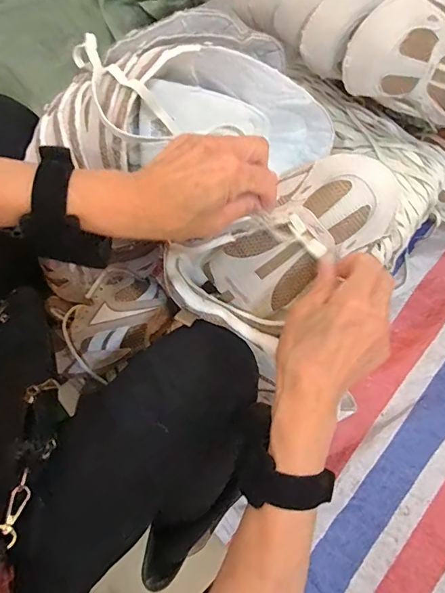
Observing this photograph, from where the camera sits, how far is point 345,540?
0.71 m

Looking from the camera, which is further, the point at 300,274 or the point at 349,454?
the point at 349,454

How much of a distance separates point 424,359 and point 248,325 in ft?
1.62

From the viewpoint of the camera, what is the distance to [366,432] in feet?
2.40

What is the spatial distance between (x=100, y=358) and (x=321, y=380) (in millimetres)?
310

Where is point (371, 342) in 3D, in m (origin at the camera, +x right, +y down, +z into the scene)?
(0.108, 0.033, 0.295)

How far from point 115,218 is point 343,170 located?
0.674ft

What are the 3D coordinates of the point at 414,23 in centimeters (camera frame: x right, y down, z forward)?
(16.8, -23.9, 33.8)

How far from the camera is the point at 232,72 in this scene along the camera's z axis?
1.222ft

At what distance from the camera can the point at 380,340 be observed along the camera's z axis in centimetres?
29.9

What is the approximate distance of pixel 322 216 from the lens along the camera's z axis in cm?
36.6

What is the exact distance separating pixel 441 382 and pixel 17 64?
40.98 inches

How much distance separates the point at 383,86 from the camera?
0.37 metres

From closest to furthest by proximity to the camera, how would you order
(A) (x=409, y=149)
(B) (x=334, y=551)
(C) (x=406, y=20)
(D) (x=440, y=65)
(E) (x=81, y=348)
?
(C) (x=406, y=20), (D) (x=440, y=65), (A) (x=409, y=149), (E) (x=81, y=348), (B) (x=334, y=551)

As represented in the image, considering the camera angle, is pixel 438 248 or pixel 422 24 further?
pixel 438 248

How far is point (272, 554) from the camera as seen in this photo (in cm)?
28.3

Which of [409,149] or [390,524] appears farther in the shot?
[390,524]

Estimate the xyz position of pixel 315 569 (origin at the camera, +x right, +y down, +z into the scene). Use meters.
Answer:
(0.153, 0.440, 0.697)

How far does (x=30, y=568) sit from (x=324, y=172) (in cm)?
41.5

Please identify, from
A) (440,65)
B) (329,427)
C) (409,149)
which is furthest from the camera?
(409,149)

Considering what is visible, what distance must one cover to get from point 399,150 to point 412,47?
120 mm

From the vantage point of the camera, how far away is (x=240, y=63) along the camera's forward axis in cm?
36.0

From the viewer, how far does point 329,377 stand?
0.971 feet
